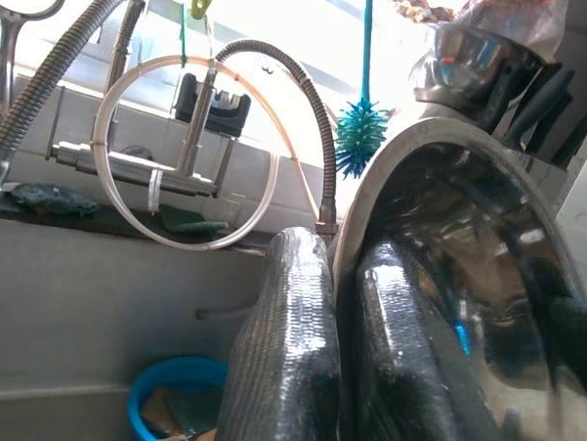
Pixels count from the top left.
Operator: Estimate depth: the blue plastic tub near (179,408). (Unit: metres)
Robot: 0.484 m
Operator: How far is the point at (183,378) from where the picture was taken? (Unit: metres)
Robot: 0.519 m
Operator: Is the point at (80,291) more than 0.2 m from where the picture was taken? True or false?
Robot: true
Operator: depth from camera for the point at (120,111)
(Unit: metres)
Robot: 0.467 m
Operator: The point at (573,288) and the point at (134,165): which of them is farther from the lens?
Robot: the point at (134,165)
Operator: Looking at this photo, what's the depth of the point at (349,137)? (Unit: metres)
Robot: 0.413 m
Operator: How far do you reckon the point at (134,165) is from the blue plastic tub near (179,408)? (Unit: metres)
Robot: 0.303 m
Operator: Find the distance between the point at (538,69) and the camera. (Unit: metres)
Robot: 0.470 m
